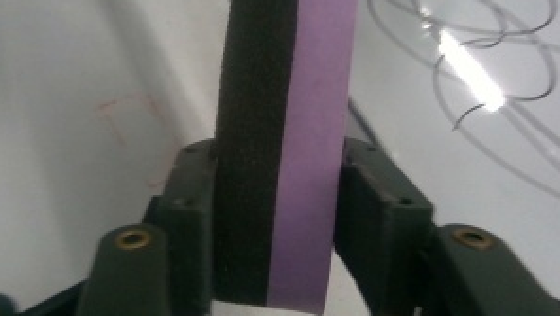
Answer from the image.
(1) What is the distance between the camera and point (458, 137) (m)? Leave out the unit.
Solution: 0.191
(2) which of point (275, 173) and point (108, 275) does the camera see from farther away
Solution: point (275, 173)
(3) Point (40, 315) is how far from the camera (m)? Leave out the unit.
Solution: 0.059
